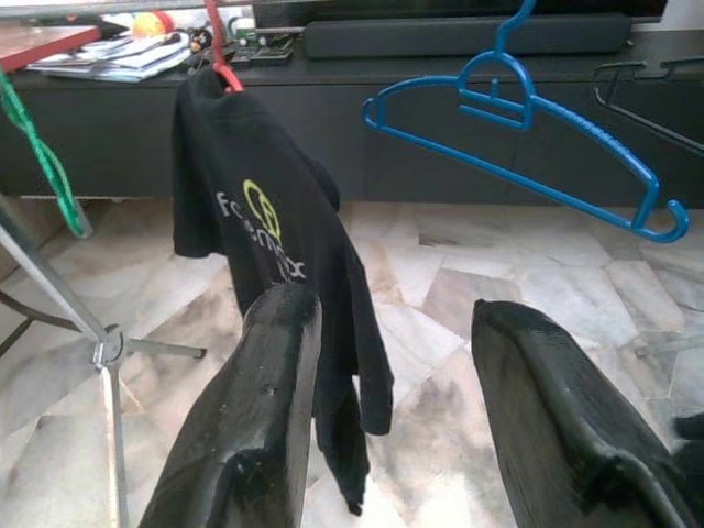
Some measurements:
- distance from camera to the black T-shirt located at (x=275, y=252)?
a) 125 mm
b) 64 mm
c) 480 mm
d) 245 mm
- c
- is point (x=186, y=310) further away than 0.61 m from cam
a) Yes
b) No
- a
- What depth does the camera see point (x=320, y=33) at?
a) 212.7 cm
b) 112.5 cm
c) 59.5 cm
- b
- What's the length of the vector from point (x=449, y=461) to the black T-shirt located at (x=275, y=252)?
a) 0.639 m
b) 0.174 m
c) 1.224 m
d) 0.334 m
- a
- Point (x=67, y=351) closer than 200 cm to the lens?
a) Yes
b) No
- a
